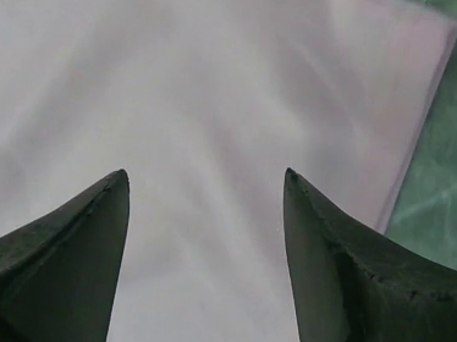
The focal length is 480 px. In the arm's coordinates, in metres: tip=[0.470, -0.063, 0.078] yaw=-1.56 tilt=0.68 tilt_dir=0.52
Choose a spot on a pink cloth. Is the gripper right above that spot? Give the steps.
Pink cloth: pixel (14, 55)
Going straight down, the gripper lands at: (264, 127)
Gap right in the image ~ -0.134 m
Gap up in the image ~ 0.022 m
Image right, in the arm's axes = (cos(yaw), sin(yaw)) = (cos(-1.56), sin(-1.56)) = (0.011, -1.000)
Image up, in the arm's axes = (-sin(yaw), cos(yaw)) = (1.000, 0.011)
Move = gap right * image right + gap up * image up = -0.134 * (0.011, -1.000) + 0.022 * (1.000, 0.011) = (0.021, 0.134) m
New position = tip + move = (0.470, -0.063) + (0.021, 0.134) = (0.491, 0.071) m
Distance to move = sqrt(0.021**2 + 0.134**2) = 0.136 m
Lined up (within 0.02 m)? 0.136 >= 0.02, so no
